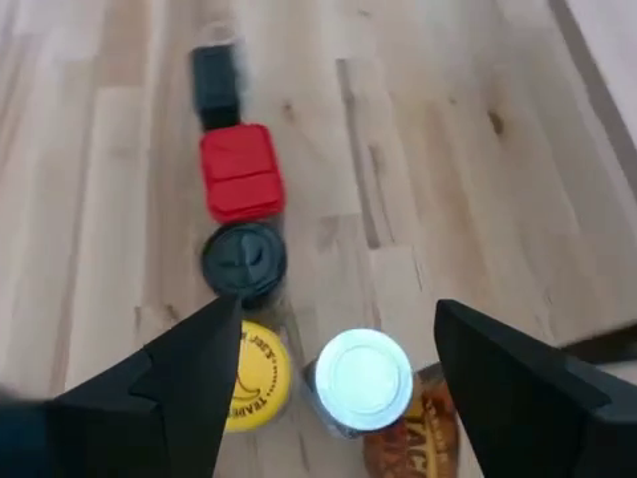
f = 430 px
Input: Report the depth value at the white-topped jar at (364, 379). (in metres) Leave out the unit.
Output: 0.193
Input: Find the true width of the white-topped jar at (364, 379). (in metres) Leave out the unit.
Output: 0.045
